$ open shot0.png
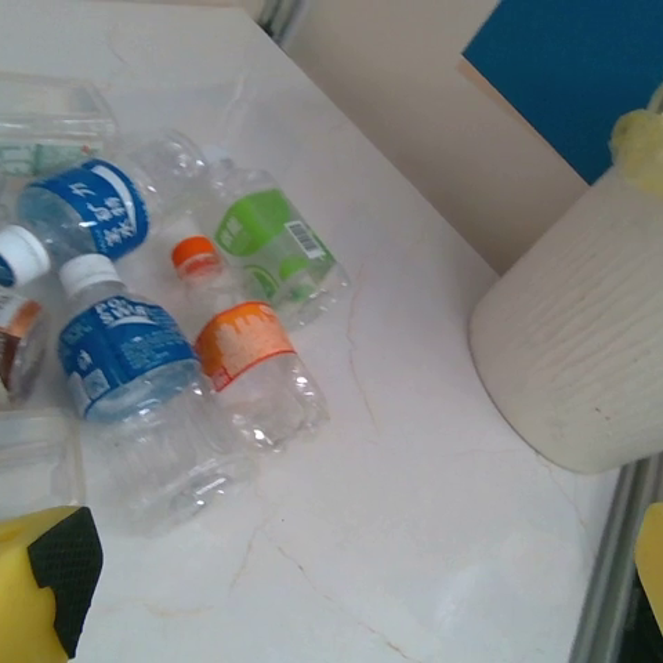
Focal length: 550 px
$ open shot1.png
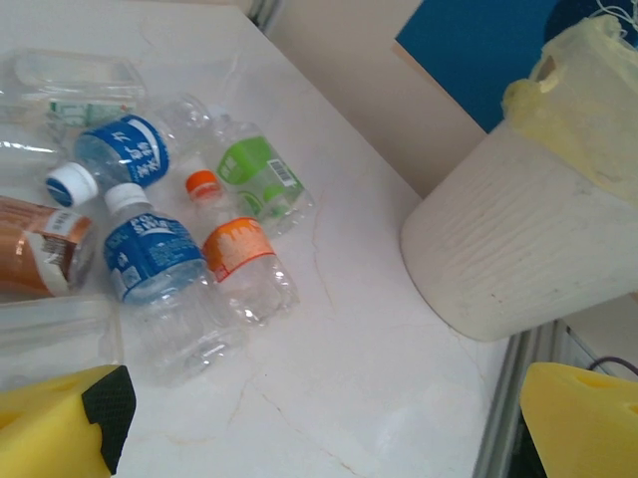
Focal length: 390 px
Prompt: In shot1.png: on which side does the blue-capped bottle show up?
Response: Left

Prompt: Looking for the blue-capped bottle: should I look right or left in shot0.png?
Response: Left

